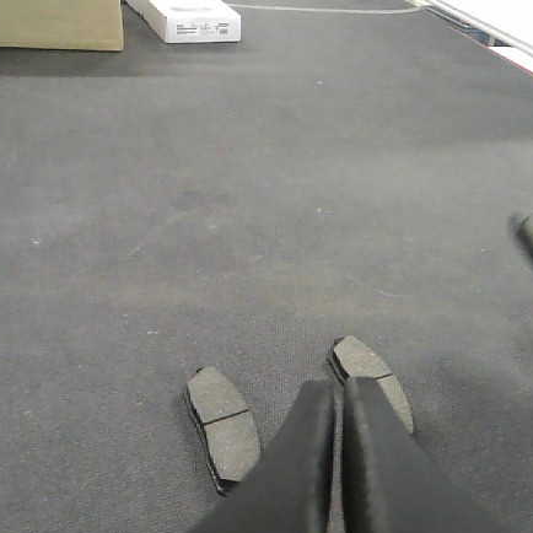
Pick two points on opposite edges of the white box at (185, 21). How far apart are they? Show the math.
Actual size: about 17.0 cm
Endpoints: (146, 21), (240, 21)
Apparent size = 240 - 146 = 94 px
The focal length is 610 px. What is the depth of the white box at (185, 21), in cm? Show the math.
Depth = focal length * actual size / apparent size = 610 * 17.0 / 94 = 110.3 cm
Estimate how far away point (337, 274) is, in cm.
56.9
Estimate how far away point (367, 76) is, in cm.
105.7
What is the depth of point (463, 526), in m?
0.075
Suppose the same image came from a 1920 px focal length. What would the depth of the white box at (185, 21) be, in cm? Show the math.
Depth = focal length * actual size / apparent size = 1920 * 17.0 / 94 = 347.2 cm
